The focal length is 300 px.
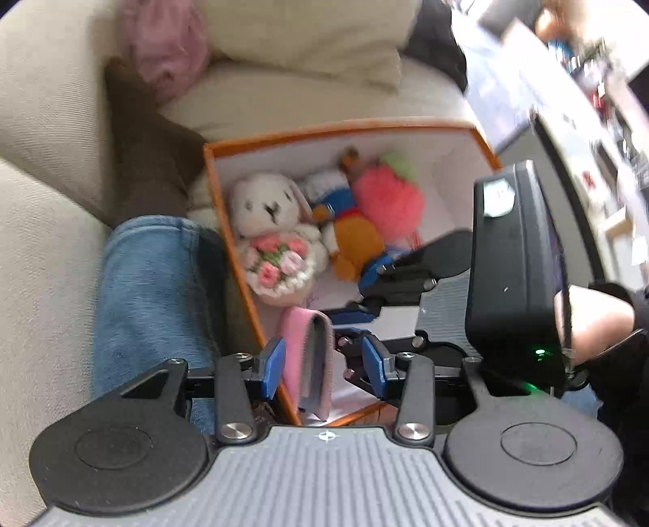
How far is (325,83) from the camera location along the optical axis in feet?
1.266

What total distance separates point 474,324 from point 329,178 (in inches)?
8.86

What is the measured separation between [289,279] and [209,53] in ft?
1.176

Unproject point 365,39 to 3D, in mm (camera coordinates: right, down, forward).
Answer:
(67, -361, 359)

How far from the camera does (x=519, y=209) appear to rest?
9.3 cm

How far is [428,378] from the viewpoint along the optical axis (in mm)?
84

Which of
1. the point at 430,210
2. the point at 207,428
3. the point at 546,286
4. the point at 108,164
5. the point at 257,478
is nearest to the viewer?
the point at 257,478

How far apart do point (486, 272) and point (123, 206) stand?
35.5 cm

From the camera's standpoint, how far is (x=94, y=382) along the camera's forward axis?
188 mm

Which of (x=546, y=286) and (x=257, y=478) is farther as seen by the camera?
(x=546, y=286)

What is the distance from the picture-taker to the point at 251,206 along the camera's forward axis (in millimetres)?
242

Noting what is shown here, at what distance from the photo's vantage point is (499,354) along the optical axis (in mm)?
89

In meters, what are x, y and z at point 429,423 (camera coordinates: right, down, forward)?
(0.026, 0.036, 0.063)

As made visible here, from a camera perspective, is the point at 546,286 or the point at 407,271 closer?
the point at 546,286

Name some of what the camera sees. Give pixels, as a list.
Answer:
- orange-rimmed box [227, 227]

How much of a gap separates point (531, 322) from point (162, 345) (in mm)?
214

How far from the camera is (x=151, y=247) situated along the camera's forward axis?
231mm

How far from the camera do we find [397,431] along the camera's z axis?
6.0 cm
